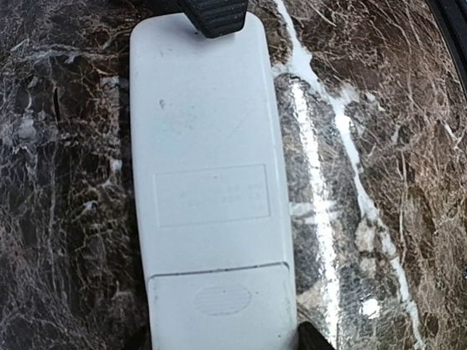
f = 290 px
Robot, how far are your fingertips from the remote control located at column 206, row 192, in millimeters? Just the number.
52
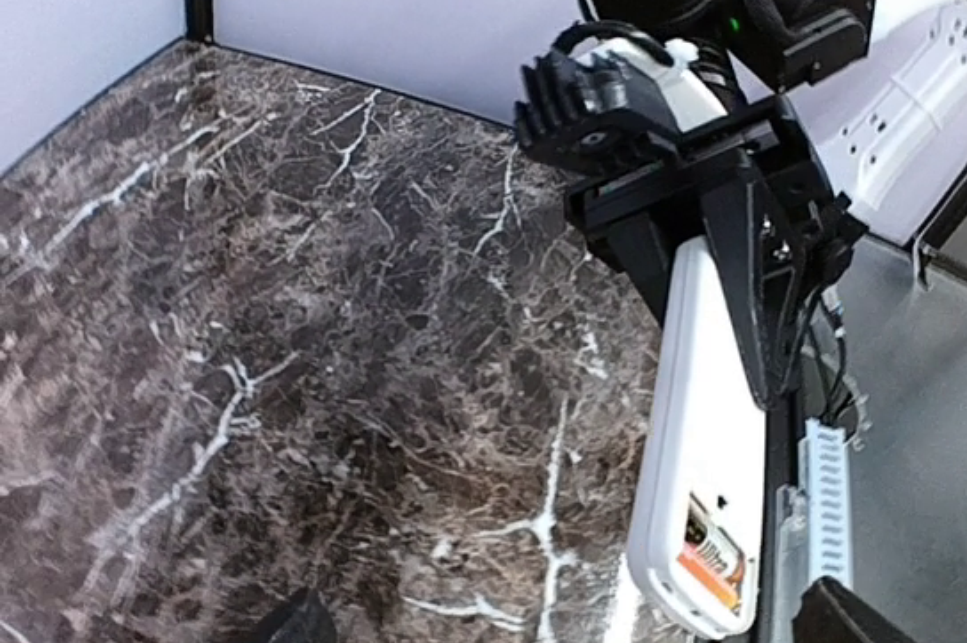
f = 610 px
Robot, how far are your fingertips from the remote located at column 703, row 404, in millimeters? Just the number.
82
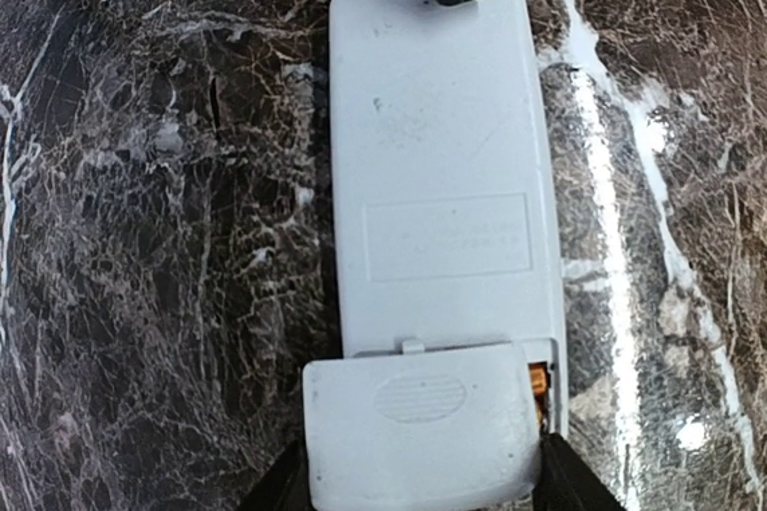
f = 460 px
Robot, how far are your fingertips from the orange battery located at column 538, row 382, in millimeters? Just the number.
31
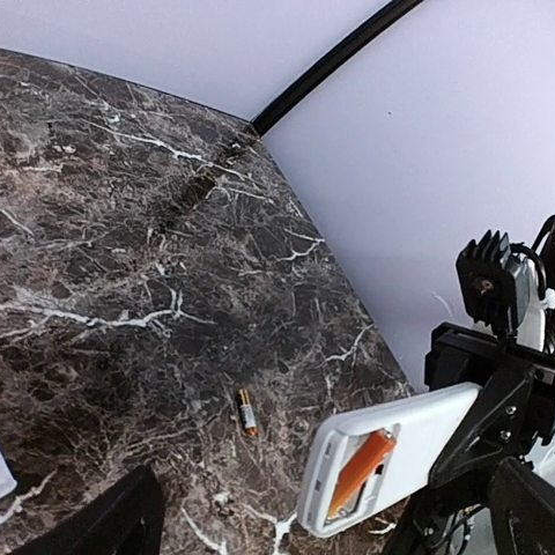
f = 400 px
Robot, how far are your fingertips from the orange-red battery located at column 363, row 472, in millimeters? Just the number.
52
